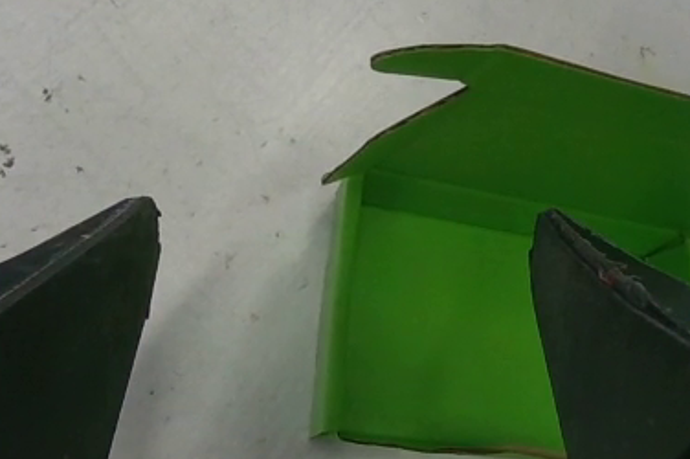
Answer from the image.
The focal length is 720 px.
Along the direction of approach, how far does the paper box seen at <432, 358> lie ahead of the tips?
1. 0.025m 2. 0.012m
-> 2
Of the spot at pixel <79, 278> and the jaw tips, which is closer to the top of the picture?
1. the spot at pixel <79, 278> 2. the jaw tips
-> 2
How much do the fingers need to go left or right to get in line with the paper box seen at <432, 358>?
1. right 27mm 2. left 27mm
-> 1
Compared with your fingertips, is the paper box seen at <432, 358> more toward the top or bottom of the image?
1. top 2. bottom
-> 2
